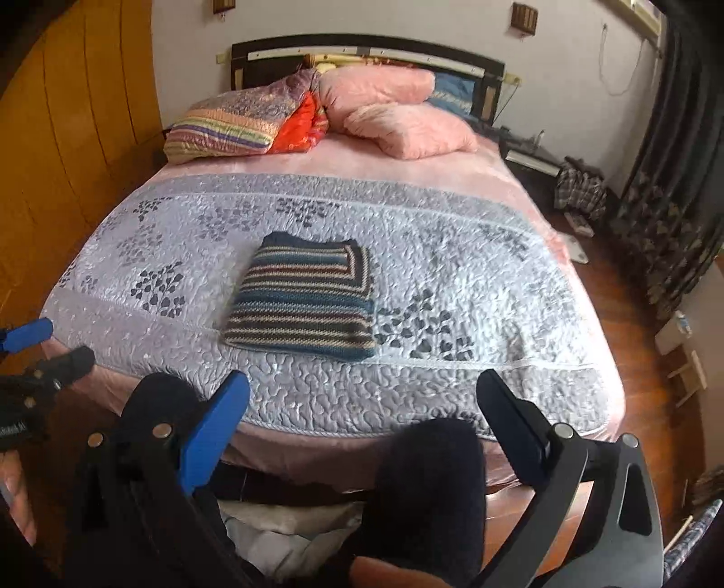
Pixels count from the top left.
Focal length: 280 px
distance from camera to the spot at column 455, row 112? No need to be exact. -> 1.35 meters
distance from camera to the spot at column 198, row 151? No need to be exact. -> 0.86 meters
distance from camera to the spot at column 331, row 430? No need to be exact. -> 0.36 meters
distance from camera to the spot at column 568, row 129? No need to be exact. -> 1.49 meters
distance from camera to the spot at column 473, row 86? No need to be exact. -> 1.36 meters
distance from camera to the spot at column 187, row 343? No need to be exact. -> 0.42 meters
